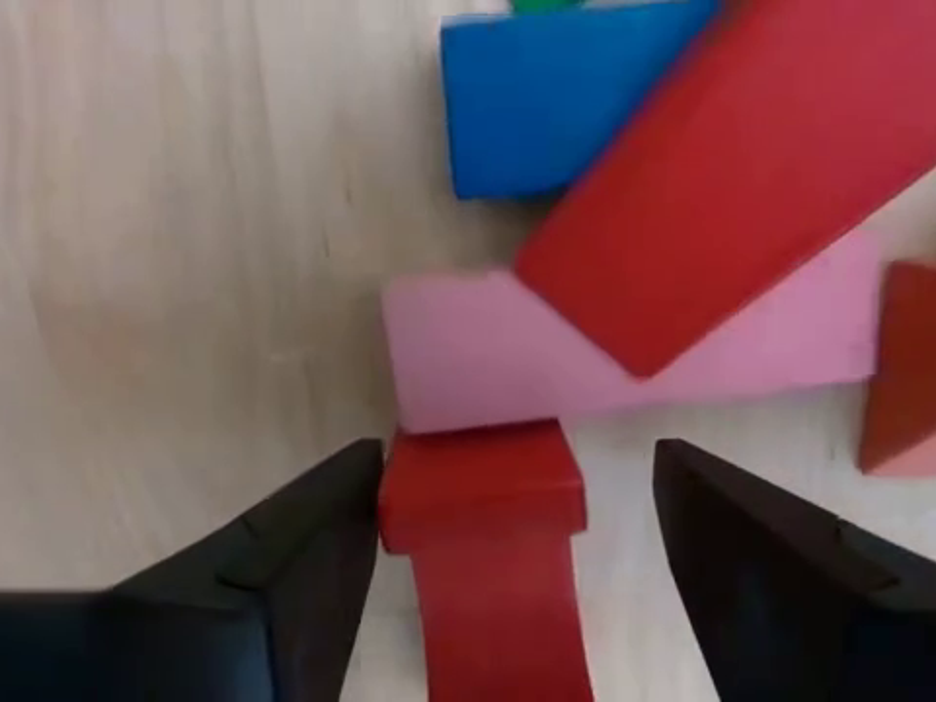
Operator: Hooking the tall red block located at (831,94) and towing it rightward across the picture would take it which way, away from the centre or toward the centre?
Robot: away from the centre
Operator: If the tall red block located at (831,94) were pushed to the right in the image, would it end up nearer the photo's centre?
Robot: no
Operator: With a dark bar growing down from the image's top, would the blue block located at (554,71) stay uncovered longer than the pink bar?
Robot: no
